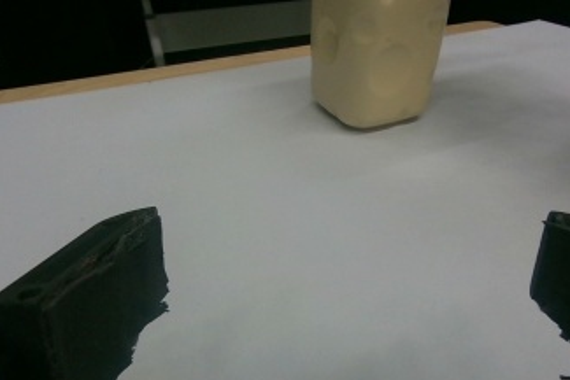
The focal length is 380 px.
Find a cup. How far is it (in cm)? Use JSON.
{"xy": [379, 60], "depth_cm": 26.7}
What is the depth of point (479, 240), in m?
0.214
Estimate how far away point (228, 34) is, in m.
1.618
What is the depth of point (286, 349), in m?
0.161
